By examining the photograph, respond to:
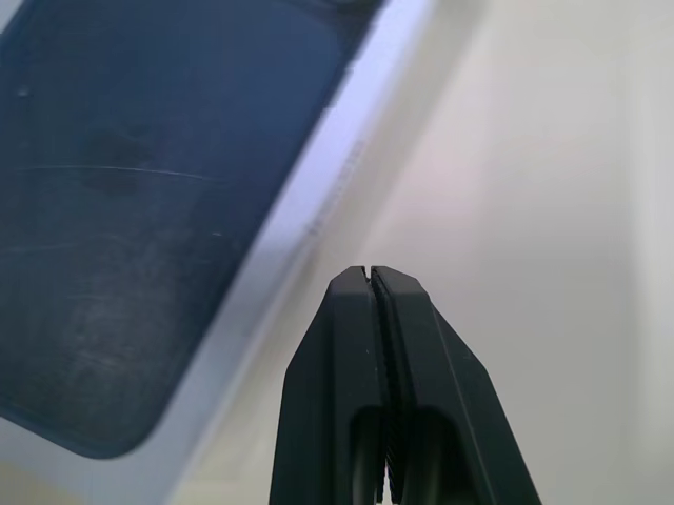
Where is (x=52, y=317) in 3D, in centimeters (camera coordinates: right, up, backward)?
(-6.1, -1.4, -9.0)

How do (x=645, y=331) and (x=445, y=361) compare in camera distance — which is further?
(x=645, y=331)

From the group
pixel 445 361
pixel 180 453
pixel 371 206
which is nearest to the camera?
pixel 445 361

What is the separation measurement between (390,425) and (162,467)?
0.053m

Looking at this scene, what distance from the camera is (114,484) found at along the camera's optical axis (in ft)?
0.280

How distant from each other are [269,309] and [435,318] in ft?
0.127

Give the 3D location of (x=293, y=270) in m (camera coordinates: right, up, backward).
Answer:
(-0.009, -0.004, -0.098)

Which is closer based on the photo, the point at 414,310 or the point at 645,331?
the point at 414,310

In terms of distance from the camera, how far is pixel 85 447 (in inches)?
3.43

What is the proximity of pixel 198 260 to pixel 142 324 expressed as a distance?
1.8 centimetres

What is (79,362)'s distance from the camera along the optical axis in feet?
0.289

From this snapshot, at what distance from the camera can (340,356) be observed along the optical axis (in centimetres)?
6.4

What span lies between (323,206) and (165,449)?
0.211 feet

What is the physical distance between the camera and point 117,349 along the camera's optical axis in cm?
8.8

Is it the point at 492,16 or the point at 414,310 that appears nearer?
the point at 414,310

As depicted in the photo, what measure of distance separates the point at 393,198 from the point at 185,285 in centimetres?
6.4

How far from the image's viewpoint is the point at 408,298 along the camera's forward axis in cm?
7.5

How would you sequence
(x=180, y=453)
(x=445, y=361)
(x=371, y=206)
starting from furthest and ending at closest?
(x=371, y=206) > (x=180, y=453) > (x=445, y=361)

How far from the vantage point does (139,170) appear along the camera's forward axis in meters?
0.099

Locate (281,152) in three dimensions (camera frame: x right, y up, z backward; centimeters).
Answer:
(-1.2, 2.5, -10.2)

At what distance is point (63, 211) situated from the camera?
3.85 inches

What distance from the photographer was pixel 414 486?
6.2cm

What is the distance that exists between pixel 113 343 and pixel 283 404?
47mm
